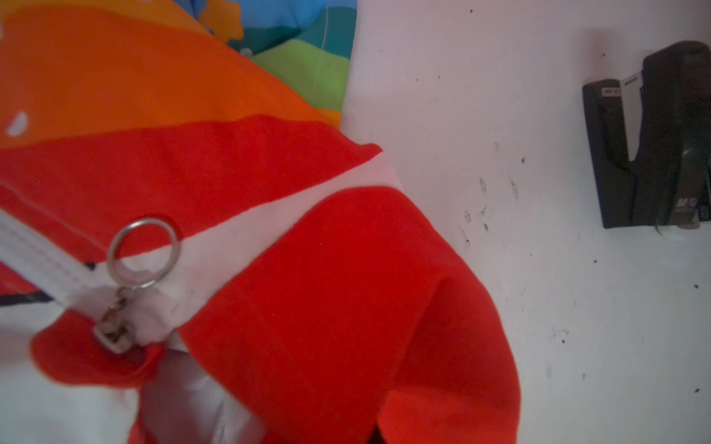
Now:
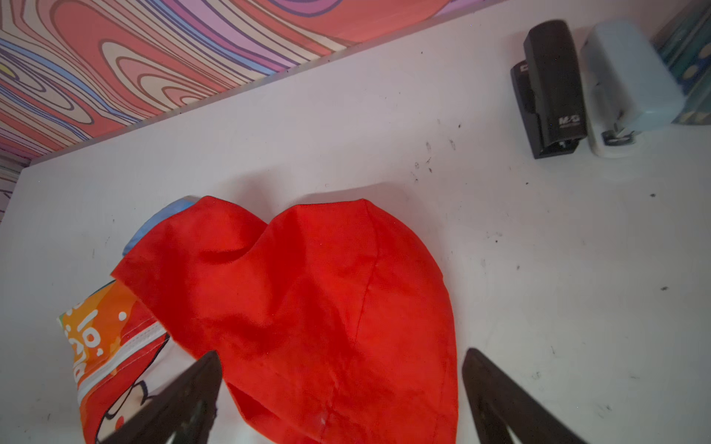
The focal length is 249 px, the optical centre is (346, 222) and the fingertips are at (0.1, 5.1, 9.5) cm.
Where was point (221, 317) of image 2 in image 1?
out of view
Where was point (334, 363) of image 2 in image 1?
out of view
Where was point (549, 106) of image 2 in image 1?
[673, 177]
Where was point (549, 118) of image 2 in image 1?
[665, 192]
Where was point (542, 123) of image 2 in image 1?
[639, 190]
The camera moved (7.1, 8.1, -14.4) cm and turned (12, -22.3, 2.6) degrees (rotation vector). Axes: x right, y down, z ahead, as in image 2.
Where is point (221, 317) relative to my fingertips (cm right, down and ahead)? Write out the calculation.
Match in image 1: out of view, so can't triangulate
Estimated depth ≈ 21.4 cm
Right of the camera ≈ -10.7 cm
Down from the camera ≈ 7.6 cm
From the fingertips = (right, down, depth) − fingertips = (-10.7, 7.6, 21.4) − (0.1, 5.1, 9.5) = (-10.8, 2.5, 11.9) cm
If I closed now, would that point be between the fingertips? no
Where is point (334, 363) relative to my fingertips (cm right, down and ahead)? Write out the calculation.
Match in image 1: out of view, so can't triangulate
Estimated depth ≈ 20.6 cm
Right of the camera ≈ -1.0 cm
Down from the camera ≈ 11.0 cm
From the fingertips = (right, down, depth) − fingertips = (-1.0, 11.0, 20.6) − (0.1, 5.1, 9.5) = (-1.1, 5.9, 11.1) cm
If I closed now, would that point be between the fingertips? no
